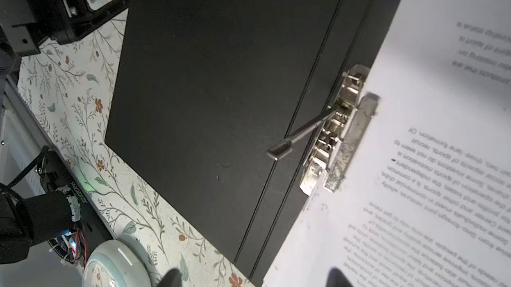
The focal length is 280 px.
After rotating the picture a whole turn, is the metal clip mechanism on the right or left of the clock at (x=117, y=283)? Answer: right
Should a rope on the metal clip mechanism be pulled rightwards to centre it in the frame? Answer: no
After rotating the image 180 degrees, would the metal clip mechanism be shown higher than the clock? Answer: no
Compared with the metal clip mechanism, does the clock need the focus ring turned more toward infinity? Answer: yes
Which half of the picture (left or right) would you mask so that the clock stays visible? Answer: right
